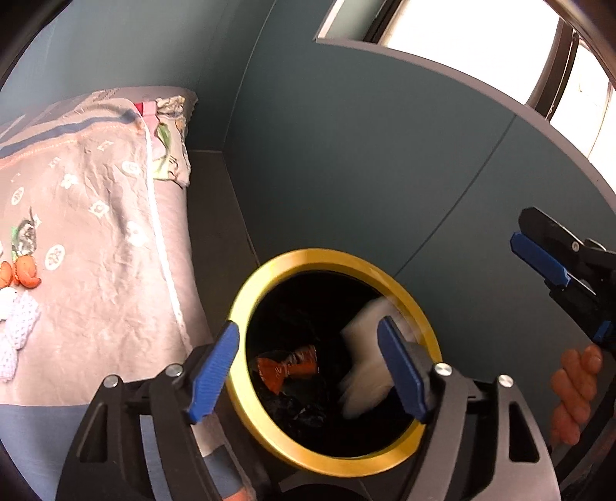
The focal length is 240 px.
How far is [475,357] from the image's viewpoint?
0.285 metres

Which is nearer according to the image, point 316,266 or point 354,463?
point 354,463

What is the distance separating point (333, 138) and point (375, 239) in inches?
11.01

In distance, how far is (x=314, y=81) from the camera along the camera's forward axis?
0.563m

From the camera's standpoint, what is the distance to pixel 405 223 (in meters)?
0.394

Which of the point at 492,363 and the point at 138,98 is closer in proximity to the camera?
the point at 492,363

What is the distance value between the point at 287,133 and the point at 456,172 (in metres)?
0.597

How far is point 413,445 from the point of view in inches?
7.06

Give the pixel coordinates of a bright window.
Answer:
(481, 30)

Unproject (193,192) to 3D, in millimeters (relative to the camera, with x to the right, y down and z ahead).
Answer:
(-617, -372, 1121)

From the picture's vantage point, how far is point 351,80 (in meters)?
0.443

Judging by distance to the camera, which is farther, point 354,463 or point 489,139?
point 489,139

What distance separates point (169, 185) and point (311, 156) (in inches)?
15.10

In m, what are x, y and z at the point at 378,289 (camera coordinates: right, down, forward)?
(0.100, 0.039, 0.328)

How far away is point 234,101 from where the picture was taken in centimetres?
124.3

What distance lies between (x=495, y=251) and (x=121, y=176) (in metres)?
0.622

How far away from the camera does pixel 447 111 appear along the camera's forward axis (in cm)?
28.0

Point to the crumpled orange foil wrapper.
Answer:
(287, 367)

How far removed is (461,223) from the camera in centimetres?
30.3
